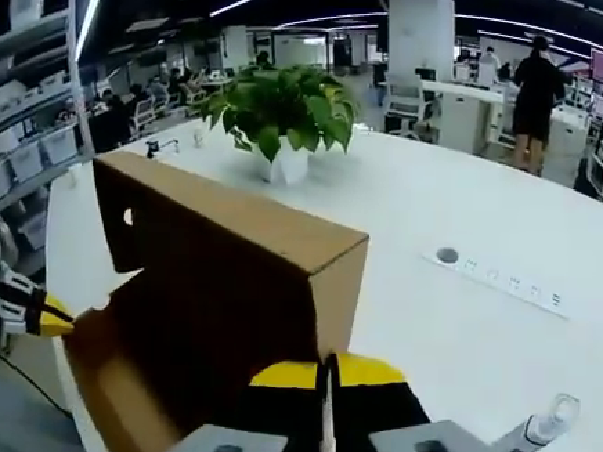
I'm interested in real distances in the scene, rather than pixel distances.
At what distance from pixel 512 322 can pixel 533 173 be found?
2.561m

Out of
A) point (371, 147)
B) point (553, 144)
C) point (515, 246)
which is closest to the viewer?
point (515, 246)

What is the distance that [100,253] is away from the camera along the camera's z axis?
1.786 feet

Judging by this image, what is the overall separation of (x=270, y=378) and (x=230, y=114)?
0.636m

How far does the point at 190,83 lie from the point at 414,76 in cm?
462.6

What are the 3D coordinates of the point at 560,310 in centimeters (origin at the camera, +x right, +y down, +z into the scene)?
(39.9, 13.3, 30.3)

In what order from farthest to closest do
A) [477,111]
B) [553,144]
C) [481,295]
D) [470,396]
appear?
[477,111]
[553,144]
[481,295]
[470,396]

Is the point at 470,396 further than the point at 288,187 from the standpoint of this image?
No

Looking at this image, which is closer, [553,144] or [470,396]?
[470,396]

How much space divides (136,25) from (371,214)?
22.843ft

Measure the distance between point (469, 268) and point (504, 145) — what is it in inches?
107.34

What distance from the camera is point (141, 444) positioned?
0.716ft

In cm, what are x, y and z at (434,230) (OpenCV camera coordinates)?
(25.5, 0.8, 51.7)

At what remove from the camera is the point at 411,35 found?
433.6cm

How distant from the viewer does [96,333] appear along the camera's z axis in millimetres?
293

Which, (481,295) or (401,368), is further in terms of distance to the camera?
(481,295)

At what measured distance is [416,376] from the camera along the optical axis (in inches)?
11.12

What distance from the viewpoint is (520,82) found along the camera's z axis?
1.763 metres

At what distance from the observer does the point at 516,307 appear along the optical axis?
0.333 meters

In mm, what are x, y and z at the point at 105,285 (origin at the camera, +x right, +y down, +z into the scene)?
(-375, 111, 455)

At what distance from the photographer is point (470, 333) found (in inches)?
12.46

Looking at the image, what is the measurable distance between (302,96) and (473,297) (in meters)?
0.524

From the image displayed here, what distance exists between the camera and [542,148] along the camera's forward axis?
1.907m
